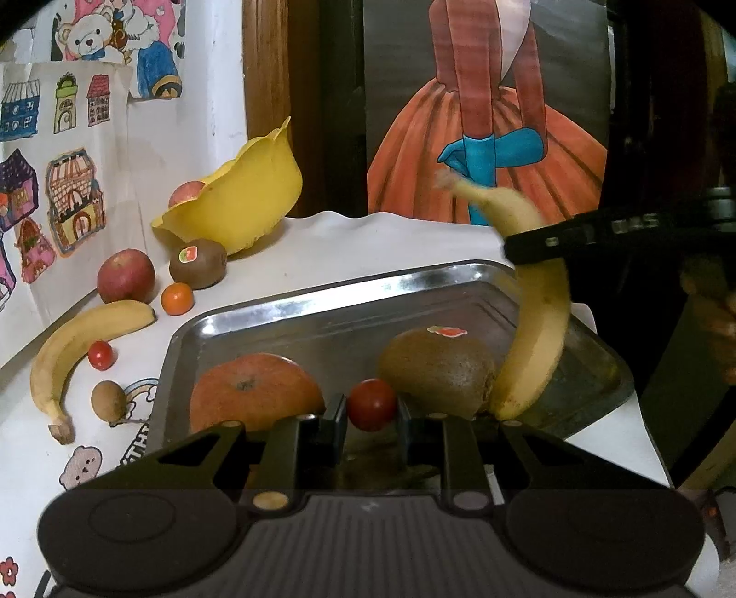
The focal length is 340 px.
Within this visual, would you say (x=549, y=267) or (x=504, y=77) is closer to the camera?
(x=549, y=267)

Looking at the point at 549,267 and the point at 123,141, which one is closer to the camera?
the point at 549,267

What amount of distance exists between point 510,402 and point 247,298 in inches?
10.01

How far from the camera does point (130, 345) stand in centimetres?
25.0

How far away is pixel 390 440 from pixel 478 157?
703 mm

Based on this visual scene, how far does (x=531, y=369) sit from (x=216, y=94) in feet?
2.003

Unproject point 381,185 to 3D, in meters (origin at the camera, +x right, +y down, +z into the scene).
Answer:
(0.024, -0.304, 0.740)

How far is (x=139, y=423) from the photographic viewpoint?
0.179 m

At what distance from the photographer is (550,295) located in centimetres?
17.3

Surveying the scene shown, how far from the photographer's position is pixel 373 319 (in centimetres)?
27.5

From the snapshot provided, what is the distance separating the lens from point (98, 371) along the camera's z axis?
8.57 inches

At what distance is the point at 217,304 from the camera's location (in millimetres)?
309

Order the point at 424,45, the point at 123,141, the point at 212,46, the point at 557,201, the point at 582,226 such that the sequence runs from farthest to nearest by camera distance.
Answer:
the point at 557,201 > the point at 424,45 > the point at 212,46 > the point at 123,141 > the point at 582,226

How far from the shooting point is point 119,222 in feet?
1.024

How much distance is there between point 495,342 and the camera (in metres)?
0.241

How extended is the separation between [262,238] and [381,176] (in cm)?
38.4

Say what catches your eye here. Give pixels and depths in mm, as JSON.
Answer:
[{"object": "metal tray", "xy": [294, 299], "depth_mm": 281}]

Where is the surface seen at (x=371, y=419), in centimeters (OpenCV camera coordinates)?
(0.0, 4.2, 13.7)
